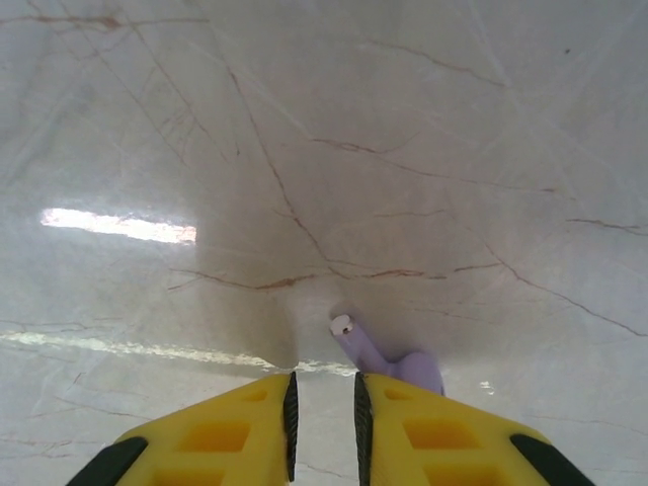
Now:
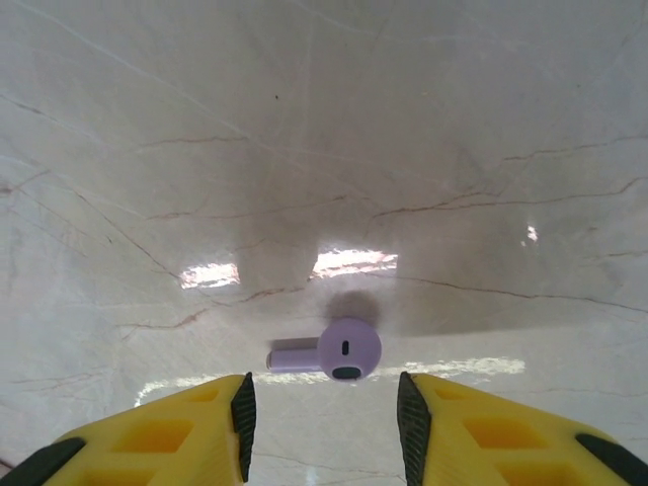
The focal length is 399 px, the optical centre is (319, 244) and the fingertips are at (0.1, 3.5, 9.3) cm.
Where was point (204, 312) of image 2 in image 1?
[308, 278]
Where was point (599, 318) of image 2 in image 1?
out of view
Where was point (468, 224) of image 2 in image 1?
[641, 254]
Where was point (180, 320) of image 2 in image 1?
[270, 282]
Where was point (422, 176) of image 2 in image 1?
[637, 194]
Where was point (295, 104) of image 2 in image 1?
[578, 68]
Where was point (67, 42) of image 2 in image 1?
out of view
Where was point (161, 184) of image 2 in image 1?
[361, 102]
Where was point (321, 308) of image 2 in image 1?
[449, 303]
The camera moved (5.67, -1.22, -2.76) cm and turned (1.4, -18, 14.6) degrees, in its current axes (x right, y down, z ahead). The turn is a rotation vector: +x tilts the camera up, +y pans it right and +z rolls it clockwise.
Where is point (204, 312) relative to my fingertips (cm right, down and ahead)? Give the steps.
Same point in image 1: (308, 278)
Lens distortion: small
Corrected for the turn = (308, 278) rotated by (-1.4, 18, -14.6) degrees = (446, 275)
Disparity in x = 446 - 204 = 242 px
Pixels from centre = 446 - 319 = 127 px
Depth = (focal length · move right - pixels from centre · move ahead) / disparity = (399 · 5.67 - 127 · (-2.76)) / 242 = (2262.33 - (-350.52)) / 242 = 2612.85 / 242 = 10.8 cm
Right of the camera = (x - centre x) · depth / focal length = (204 - 319) · 10.8 / 399 = -3.1 cm
Down from the camera = (y - centre y) · depth / focal length = (312 - 244) · 10.8 / 399 = 1.8 cm
Offset = (right, down, depth) - fingertips = (-3.1, 1.8, 10.8) - (0.1, 3.5, 9.3) = (-3.2, -1.7, 1.5) cm
Between the fingers? no
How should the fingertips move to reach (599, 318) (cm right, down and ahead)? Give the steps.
Same point in image 1: out of view, so can't triangulate
Depth by eye ≈ 9.5 cm
Right of the camera = (x - centre x) · depth / focal length = (599 - 319) · 9.5 / 399 = 6.7 cm
Down from the camera = (y - centre y) · depth / focal length = (318 - 244) · 9.5 / 399 = 1.8 cm
Offset = (right, down, depth) - fingertips = (6.7, 1.8, 9.5) - (0.1, 3.5, 9.3) = (6.6, -1.7, 0.2) cm
Between the fingers? no
